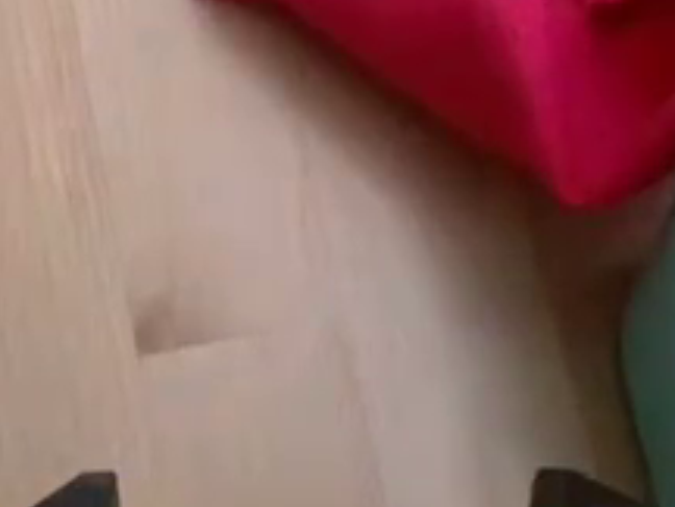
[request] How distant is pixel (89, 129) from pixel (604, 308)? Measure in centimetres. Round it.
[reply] ~13 cm
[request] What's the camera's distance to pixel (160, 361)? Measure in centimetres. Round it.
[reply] ~23 cm
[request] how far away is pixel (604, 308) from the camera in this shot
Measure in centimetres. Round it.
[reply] ~24 cm
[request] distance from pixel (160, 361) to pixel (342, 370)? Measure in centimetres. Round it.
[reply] ~4 cm
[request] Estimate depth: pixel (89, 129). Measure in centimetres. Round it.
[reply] ~25 cm
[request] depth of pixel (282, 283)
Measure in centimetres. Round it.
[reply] ~24 cm
